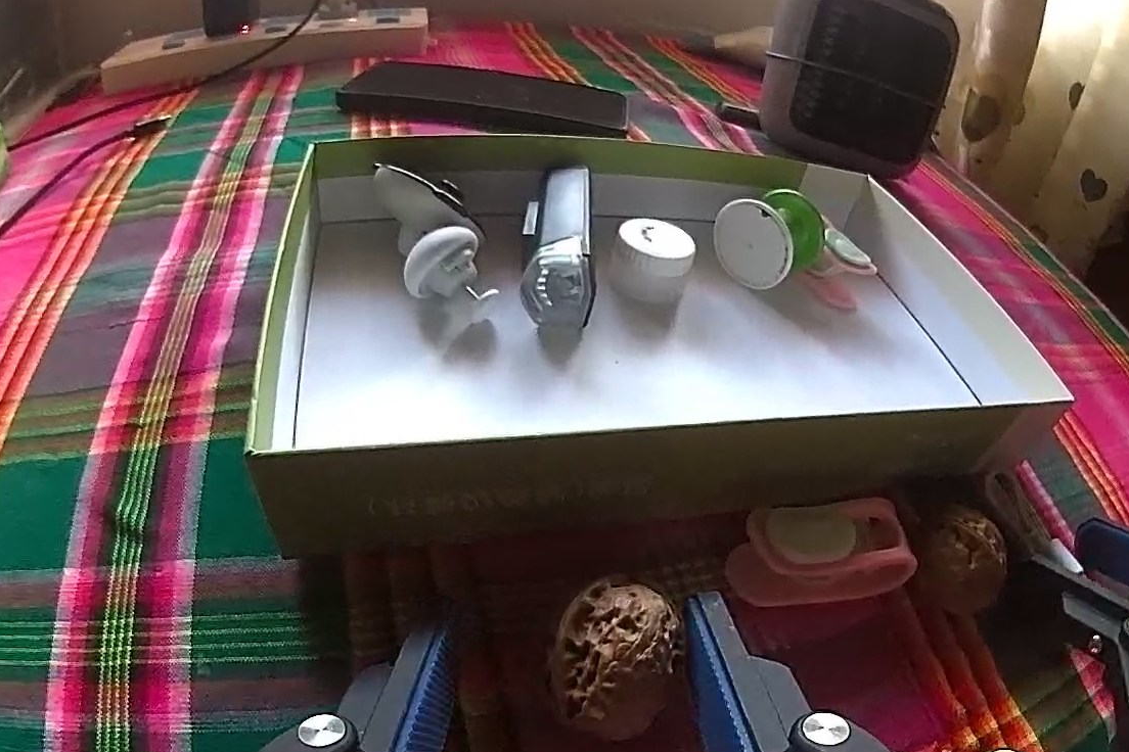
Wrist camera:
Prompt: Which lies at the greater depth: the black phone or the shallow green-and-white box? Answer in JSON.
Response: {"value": "black phone"}

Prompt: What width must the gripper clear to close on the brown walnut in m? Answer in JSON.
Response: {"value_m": 0.022}

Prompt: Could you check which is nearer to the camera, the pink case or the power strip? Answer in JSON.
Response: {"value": "pink case"}

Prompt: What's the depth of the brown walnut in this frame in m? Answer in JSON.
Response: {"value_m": 0.103}

